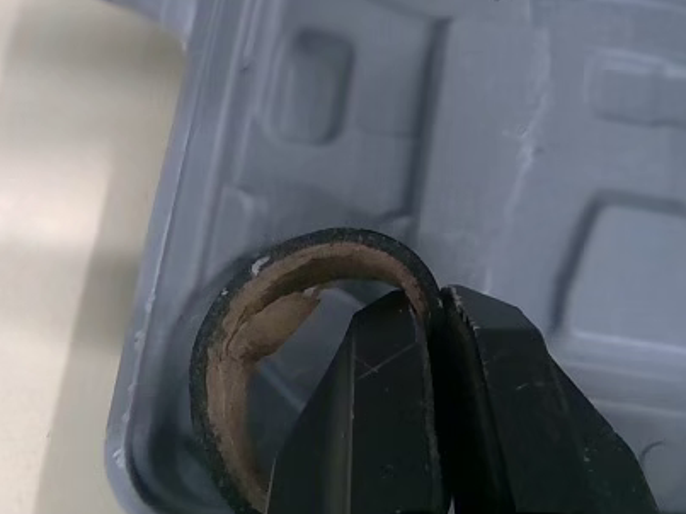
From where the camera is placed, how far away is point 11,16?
13.9cm

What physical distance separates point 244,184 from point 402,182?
28mm

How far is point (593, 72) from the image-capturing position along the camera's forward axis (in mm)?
128

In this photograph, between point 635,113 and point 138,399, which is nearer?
point 138,399

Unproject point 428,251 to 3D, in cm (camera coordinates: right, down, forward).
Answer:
(1.5, -0.1, 11.7)

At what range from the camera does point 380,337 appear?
0.078 meters

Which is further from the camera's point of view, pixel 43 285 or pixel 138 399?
pixel 43 285

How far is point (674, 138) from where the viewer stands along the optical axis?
12.5cm

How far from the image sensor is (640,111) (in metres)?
0.126

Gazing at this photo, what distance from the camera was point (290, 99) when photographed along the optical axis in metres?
0.126

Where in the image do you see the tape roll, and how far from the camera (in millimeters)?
[305,296], 108 millimeters

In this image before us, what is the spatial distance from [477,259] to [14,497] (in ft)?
0.305

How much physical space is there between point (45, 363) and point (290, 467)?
0.260ft

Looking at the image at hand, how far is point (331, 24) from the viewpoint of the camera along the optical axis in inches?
5.09

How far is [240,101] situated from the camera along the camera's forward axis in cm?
12.3

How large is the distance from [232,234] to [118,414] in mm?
35

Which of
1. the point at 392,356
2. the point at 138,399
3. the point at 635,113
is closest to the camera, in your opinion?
the point at 392,356

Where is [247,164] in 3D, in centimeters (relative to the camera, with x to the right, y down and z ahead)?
(-1.7, -1.7, 12.2)
